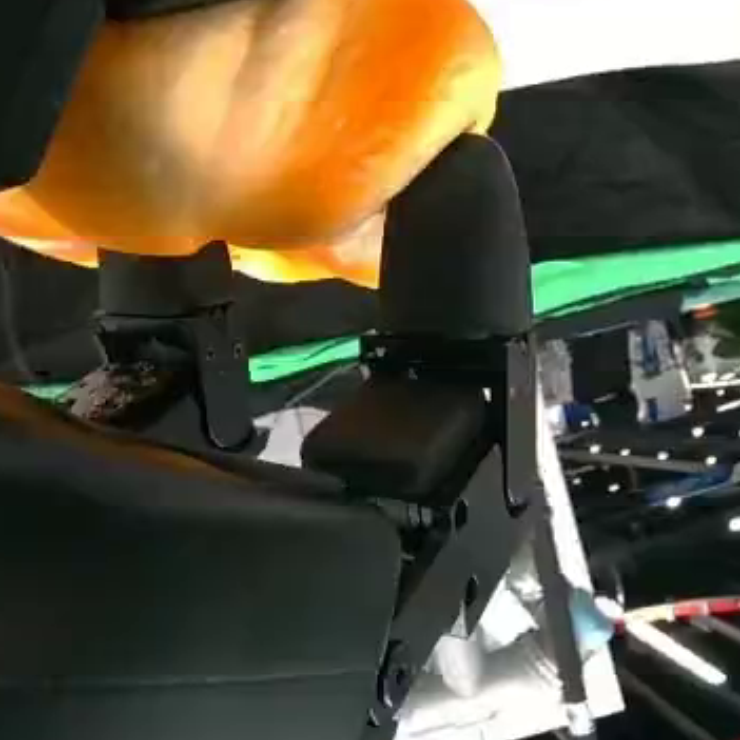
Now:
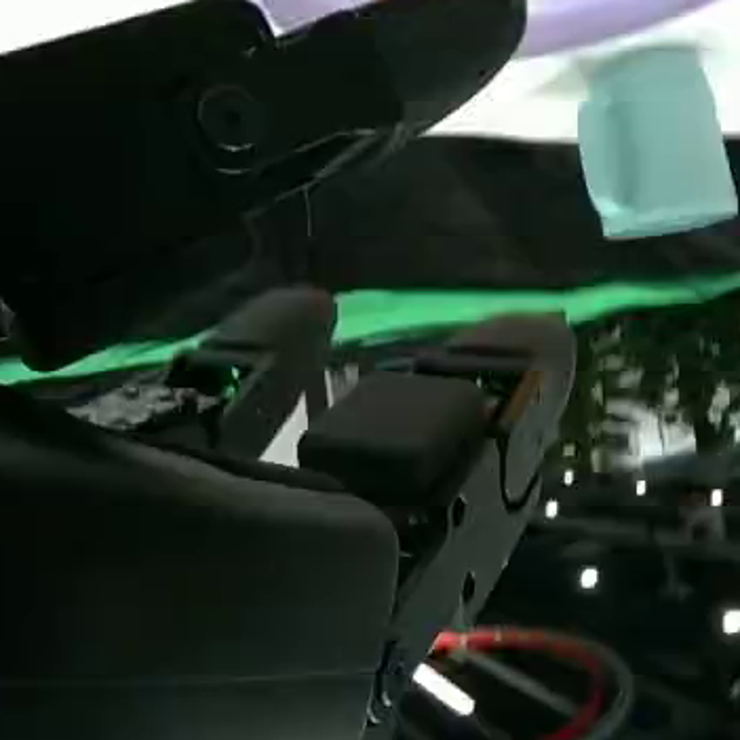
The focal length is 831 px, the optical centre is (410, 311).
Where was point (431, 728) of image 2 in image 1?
[680, 699]
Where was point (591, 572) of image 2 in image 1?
out of view
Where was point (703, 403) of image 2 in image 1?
out of view
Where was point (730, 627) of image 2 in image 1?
out of view
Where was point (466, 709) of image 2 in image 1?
[718, 679]
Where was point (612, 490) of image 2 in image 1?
out of view
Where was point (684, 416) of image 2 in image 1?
out of view
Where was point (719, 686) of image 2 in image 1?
out of view
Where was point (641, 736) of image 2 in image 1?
out of view
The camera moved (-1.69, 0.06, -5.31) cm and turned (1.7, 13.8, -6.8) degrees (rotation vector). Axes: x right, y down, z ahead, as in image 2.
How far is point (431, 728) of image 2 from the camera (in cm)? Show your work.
Same point in image 1: (680, 699)
Lens distortion: small
Corrected for the turn = (680, 699) rotated by (-1.7, -13.8, 6.8) degrees = (427, 730)
Disparity in x = 427 − 431 = -4 px, too small to triangulate
Depth by eye ≈ 465.3 cm
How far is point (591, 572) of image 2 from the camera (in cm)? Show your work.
Same point in image 1: out of view, so can't triangulate
Depth by eye ≈ 519.2 cm
